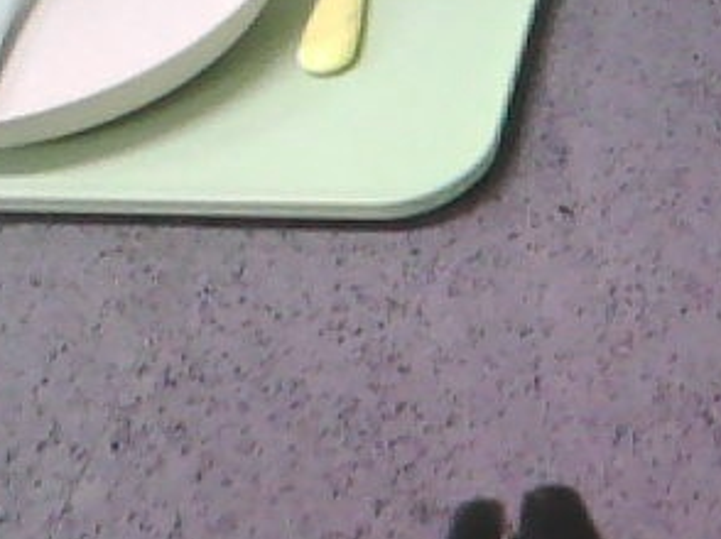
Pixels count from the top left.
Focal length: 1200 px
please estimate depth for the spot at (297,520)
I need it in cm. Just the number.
32.1
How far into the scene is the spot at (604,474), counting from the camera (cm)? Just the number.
30.8
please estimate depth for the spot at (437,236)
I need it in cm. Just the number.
38.7
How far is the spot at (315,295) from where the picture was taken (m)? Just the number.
0.379
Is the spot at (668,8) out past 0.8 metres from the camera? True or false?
False
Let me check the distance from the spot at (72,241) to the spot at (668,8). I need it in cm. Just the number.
23.3
